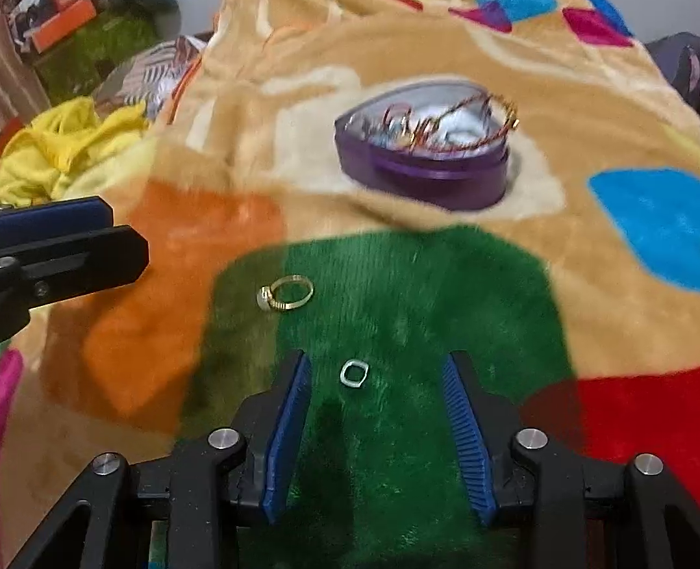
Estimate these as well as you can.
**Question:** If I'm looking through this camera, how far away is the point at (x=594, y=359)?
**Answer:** Depth: 128 mm.

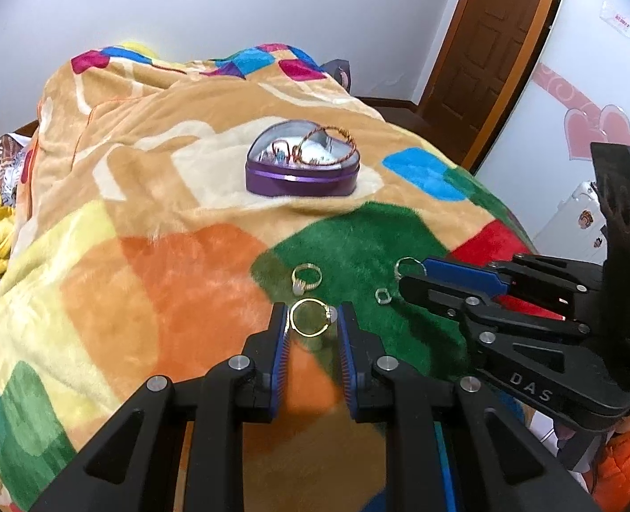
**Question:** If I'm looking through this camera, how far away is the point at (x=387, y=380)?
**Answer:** Depth: 73 mm.

